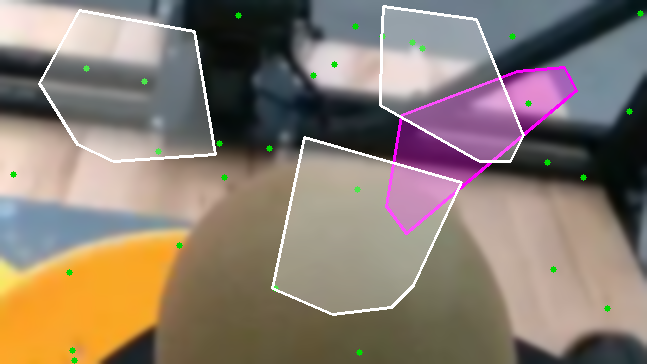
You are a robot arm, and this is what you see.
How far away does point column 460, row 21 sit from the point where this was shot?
Approximately 263.1 cm.
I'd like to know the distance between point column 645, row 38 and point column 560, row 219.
Just about 254.1 cm.
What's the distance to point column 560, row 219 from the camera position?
Close to 60.6 cm.
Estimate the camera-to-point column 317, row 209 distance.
Maybe 7.7 cm.
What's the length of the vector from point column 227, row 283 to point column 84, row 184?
Around 48.0 cm.
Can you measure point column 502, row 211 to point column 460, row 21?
Somewhere around 215.3 cm.
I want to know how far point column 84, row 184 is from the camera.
Close to 52.0 cm.
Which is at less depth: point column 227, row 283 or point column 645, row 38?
That would be point column 227, row 283.
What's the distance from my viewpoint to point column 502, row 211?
59.9 cm.
